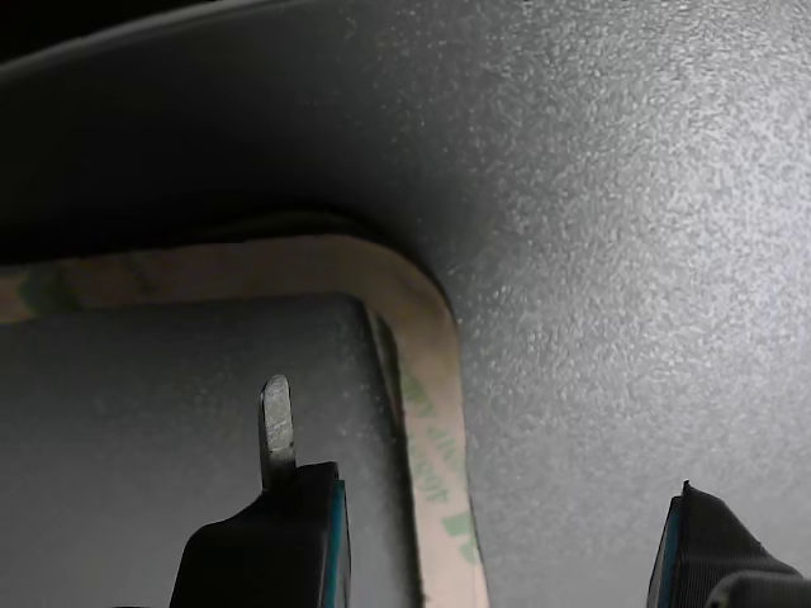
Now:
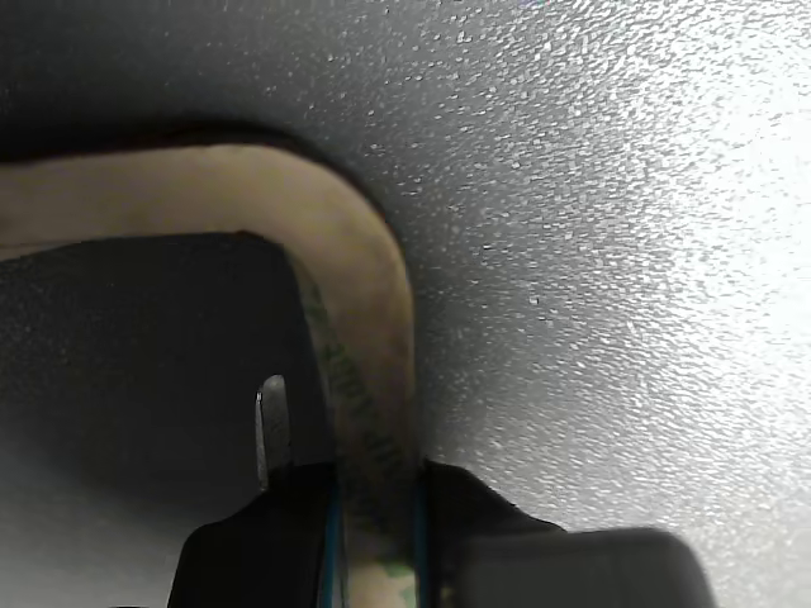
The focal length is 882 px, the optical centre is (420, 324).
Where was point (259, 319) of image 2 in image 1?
[338, 340]
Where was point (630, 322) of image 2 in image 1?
[612, 344]
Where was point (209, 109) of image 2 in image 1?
[304, 188]
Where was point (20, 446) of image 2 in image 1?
[143, 435]
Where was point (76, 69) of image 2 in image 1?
[201, 154]
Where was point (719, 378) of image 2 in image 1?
[683, 387]
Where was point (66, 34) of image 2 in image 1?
[193, 128]
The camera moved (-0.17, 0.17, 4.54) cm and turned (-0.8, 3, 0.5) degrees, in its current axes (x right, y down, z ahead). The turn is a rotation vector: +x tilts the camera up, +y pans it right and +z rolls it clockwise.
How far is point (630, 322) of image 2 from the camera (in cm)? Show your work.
Same point in image 1: (612, 344)
Lens distortion: small
Corrected for the turn = (612, 344) rotated by (0.8, -3, -0.5) degrees = (564, 330)
Parallax in x = 564 - 630 = -66 px
Pixels from centre = 564 - 420 = 144 px
Depth = (focal length * move right - pixels from centre * move ahead) / parallax = (882 * (-0.17) - 144 * 4.54) / (-66) = (-149.94 - 653.76) / (-66) = -803.7 / (-66) = 12.2 cm
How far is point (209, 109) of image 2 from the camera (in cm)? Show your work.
Same point in image 1: (304, 188)
Lens distortion: too large to triangulate
Depth by eye: about 10.7 cm
